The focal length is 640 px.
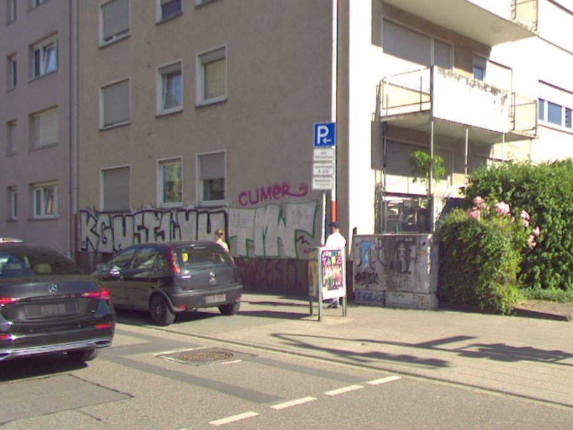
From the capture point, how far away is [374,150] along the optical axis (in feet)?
47.3

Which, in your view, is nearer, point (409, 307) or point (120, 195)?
point (409, 307)

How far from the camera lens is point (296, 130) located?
15.1 m

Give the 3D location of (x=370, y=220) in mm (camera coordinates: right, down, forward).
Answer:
(1923, 121, 14285)

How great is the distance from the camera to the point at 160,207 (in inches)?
779

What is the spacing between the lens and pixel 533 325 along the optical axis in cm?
989

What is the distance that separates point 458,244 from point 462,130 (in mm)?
4613

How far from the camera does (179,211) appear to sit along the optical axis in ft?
61.7

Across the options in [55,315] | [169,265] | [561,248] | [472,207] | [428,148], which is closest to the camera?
[55,315]

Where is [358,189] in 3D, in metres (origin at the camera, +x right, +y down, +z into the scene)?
(1.61, -0.55, 14.01)

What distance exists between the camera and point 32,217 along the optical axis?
2722cm

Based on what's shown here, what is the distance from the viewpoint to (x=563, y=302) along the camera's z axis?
439 inches

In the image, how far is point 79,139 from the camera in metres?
23.7

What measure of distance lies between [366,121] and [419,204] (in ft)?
7.20

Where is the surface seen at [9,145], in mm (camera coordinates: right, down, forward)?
(-11996, -2908, 29129)

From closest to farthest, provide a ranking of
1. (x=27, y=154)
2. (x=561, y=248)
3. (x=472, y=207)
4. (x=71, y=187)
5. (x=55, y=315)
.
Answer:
(x=55, y=315)
(x=561, y=248)
(x=472, y=207)
(x=71, y=187)
(x=27, y=154)

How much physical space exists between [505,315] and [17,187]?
22.9 metres

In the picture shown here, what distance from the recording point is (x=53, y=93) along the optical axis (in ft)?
83.2

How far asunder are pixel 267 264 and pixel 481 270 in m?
6.13

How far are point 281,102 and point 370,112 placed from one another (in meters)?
2.37

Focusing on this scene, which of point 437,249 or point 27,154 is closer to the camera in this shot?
point 437,249

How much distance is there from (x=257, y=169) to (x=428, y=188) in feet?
14.3
